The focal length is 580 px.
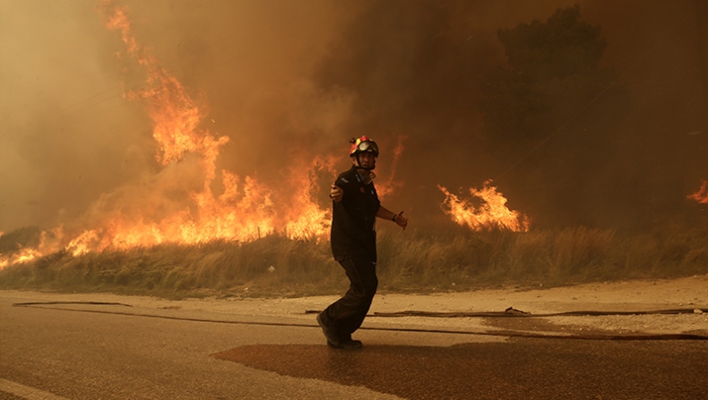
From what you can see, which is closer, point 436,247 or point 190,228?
point 436,247

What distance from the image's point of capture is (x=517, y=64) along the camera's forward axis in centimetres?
2000

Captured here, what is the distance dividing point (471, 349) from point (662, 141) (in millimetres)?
16818

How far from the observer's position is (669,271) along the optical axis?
11.3 meters

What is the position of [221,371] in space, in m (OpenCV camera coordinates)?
(-1.04, 1.34, 4.57)

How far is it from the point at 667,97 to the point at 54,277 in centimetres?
2151

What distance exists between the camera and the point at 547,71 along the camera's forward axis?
19.5 meters

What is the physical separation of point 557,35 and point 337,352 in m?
17.6

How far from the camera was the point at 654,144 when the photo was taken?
742 inches

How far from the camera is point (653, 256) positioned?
12.2 m

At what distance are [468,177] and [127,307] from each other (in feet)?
44.7

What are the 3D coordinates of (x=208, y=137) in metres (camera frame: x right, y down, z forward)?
(-6.52, -2.79, 26.14)

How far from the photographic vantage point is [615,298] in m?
9.05

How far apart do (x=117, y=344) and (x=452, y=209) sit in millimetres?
15152

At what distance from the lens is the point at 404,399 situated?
142 inches

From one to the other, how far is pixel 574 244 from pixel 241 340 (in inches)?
363

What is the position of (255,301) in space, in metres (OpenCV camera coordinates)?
(-1.91, 1.98, 11.37)

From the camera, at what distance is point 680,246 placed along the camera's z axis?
12.6 m

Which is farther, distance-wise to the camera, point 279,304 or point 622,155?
point 622,155

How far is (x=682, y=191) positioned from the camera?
1784cm

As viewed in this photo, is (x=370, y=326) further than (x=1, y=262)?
No

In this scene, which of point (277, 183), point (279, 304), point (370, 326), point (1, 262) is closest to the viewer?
point (370, 326)

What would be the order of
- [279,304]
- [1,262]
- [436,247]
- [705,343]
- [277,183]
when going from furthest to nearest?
[1,262], [277,183], [436,247], [279,304], [705,343]
